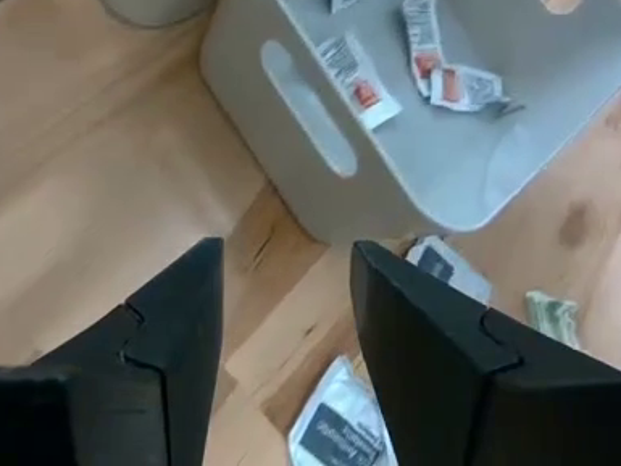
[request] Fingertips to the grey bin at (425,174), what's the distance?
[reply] roughly 7.7 in
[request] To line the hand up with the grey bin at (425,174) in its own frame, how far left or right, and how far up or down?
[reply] The gripper should go 3.5 in right and 1.5 in down.
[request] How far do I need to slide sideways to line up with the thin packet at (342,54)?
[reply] Approximately 1.8 in right.
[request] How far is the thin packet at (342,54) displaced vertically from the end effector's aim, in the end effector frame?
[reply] Estimate: 0.9 in up.
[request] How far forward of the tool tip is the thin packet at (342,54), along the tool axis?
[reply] 7.6 in or so.
